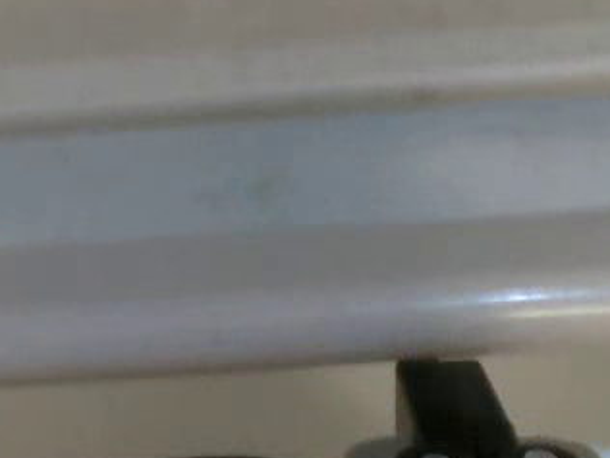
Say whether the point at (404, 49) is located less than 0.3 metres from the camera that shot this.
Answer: yes
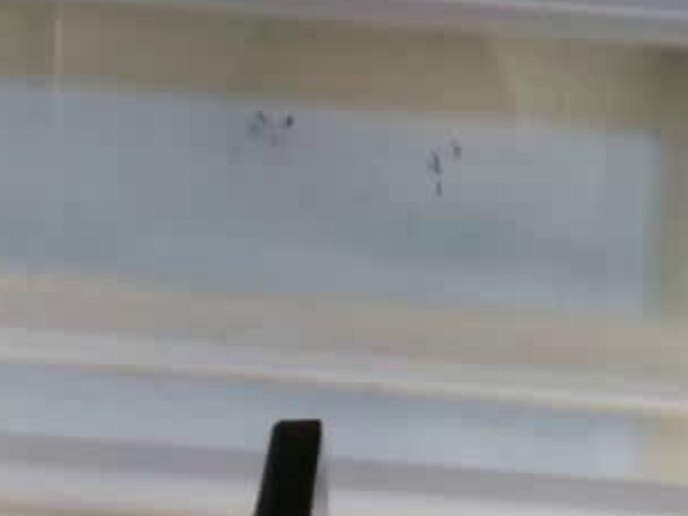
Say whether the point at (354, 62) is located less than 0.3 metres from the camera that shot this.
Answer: no
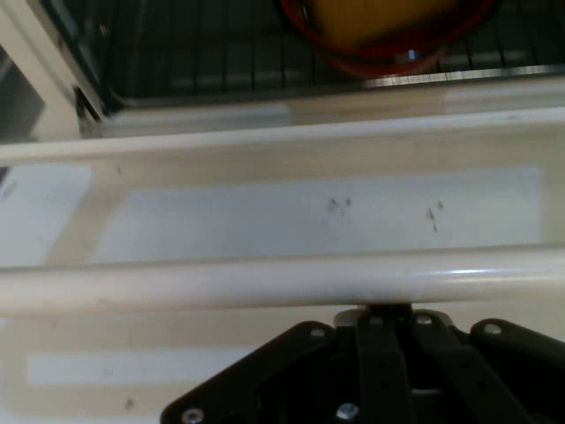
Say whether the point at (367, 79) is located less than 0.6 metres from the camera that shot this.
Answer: yes
